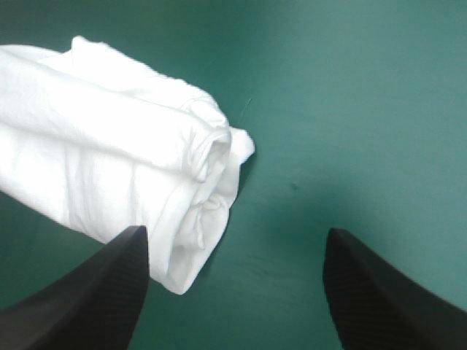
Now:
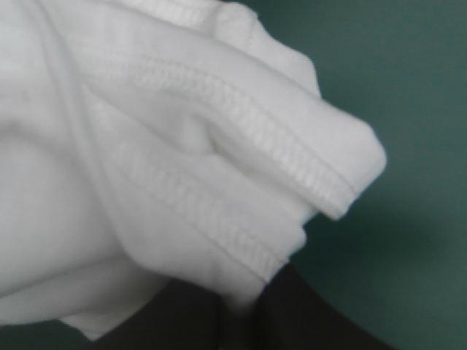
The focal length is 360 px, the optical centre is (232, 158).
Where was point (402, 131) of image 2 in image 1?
[154, 59]
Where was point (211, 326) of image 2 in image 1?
on the gripper
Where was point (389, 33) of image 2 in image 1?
[139, 26]
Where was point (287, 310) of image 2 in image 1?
on the gripper
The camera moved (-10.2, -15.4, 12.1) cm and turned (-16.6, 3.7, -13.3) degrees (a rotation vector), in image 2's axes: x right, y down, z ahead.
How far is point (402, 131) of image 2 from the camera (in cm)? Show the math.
Match in image 1: (154, 59)
Lens distortion: small
Without the rotation = (154, 59) rotated by (16.6, -3.7, 13.3) degrees = (159, -91)
Disparity in x = 159 - 402 = -243 px
Pixels from centre = 159 - 232 = -73 px
Depth = (focal length · move right - pixels from centre · move ahead) / disparity = (360 · (-10.2) - (-73) · 12.1) / (-243) = (-3672 - (-883.3)) / (-243) = -2788.7 / (-243) = 11.5 cm
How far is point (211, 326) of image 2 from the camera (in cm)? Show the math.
Match in image 1: it moves with the camera, so can't triangulate
Depth ≈ 6.7 cm
